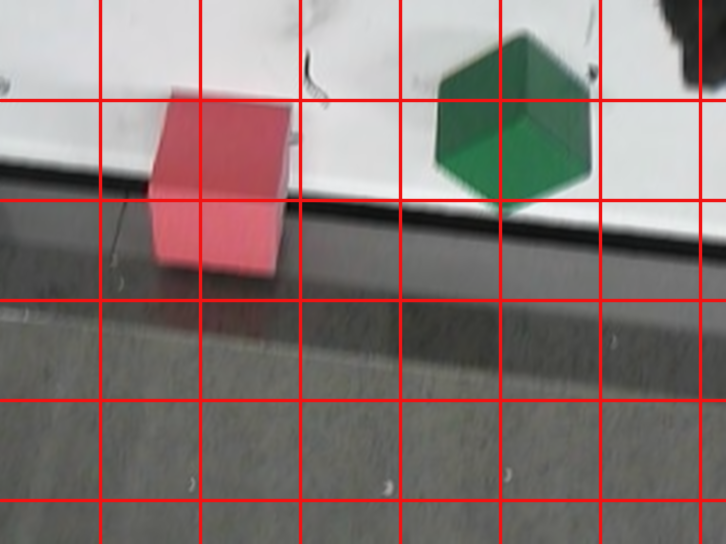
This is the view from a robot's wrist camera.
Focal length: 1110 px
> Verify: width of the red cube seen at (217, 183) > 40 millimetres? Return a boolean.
true
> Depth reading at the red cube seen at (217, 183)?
Maybe 505 millimetres.
